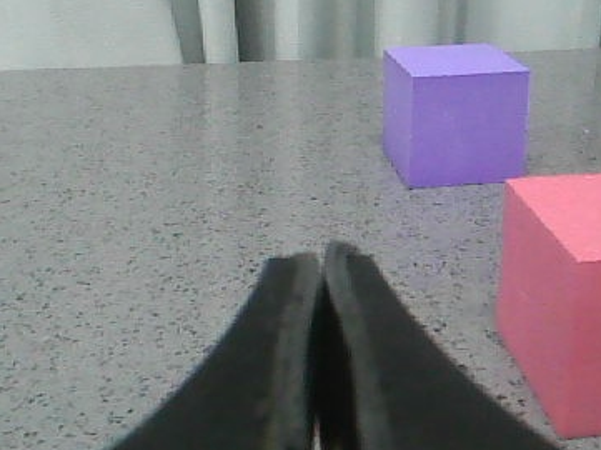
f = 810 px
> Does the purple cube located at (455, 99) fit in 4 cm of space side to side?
no
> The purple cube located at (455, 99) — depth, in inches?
Estimated at 15.8 in.
